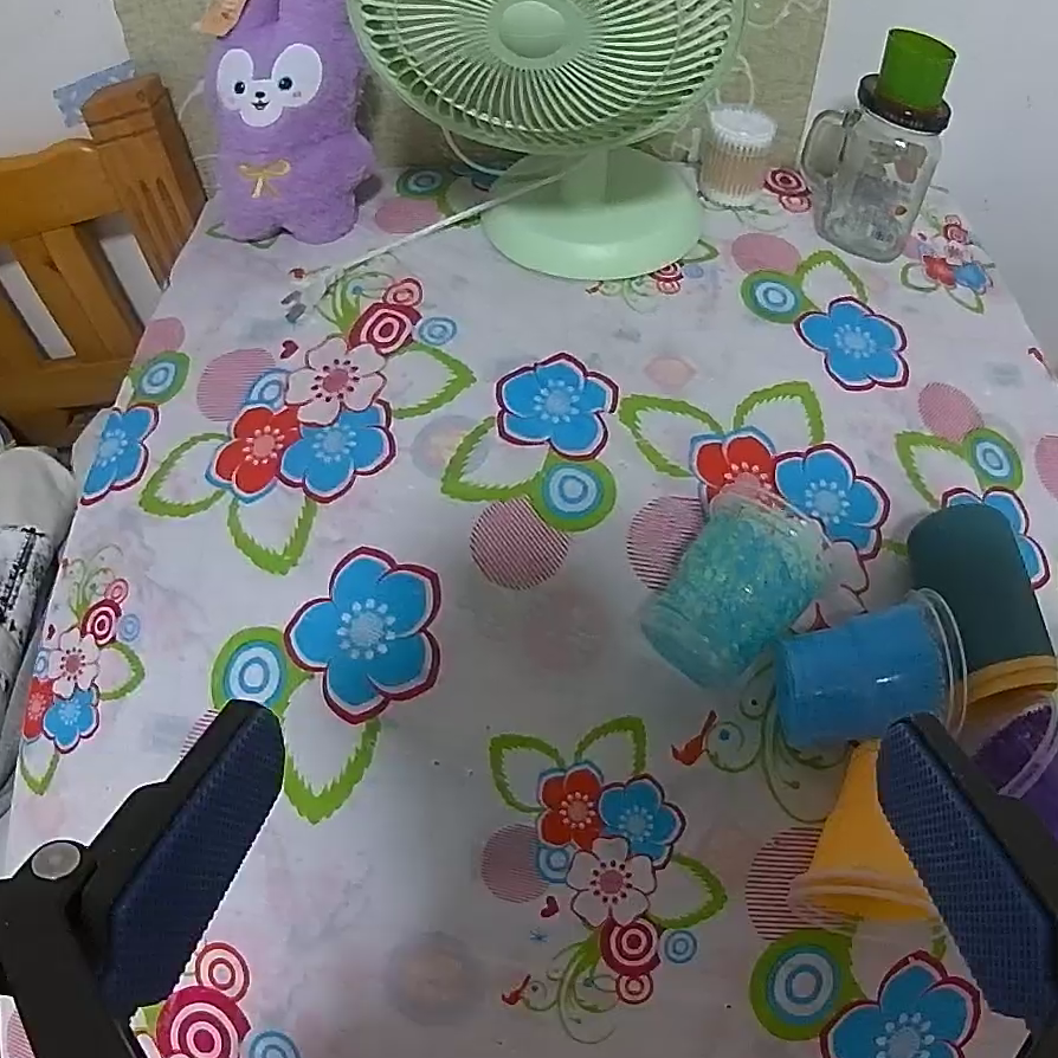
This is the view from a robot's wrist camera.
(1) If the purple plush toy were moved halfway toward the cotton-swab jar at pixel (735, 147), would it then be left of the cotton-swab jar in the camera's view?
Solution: yes
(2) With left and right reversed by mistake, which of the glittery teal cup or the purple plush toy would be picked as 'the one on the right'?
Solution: the purple plush toy
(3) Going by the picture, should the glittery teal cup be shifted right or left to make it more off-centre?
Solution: right
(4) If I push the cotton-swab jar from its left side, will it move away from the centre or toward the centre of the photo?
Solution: away from the centre
